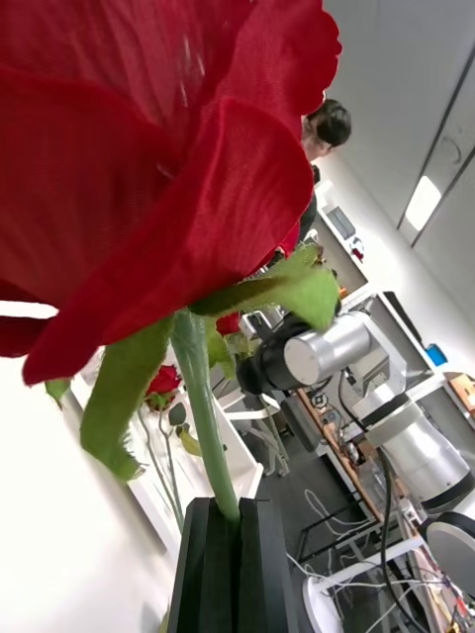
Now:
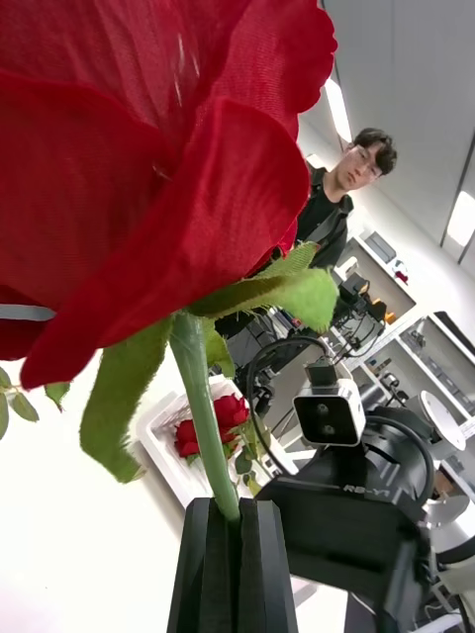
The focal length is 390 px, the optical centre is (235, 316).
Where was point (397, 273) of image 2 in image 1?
[354, 250]
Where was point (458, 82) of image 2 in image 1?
[435, 63]
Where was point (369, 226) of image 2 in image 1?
[333, 200]
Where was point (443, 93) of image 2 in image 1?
[420, 72]
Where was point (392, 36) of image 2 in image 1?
[379, 1]
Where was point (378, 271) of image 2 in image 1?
[336, 246]
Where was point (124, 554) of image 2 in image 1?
[39, 496]
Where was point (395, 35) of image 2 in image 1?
[382, 1]
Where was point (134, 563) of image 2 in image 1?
[49, 505]
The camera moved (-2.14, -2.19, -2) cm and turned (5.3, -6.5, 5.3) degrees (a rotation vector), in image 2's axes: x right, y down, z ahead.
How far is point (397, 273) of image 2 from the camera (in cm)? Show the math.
In image 1: (354, 250)
Lens distortion: small
With the camera's turn undone = (354, 250) rotated by (-5.3, 6.5, -5.3) degrees = (397, 272)
Disparity in y = 272 − 273 = -1 px, too small to triangulate
Estimated depth ≈ 525.1 cm
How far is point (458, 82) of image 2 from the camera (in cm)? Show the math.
In image 1: (435, 63)
Lens distortion: too large to triangulate
Estimated depth ≈ 298.7 cm
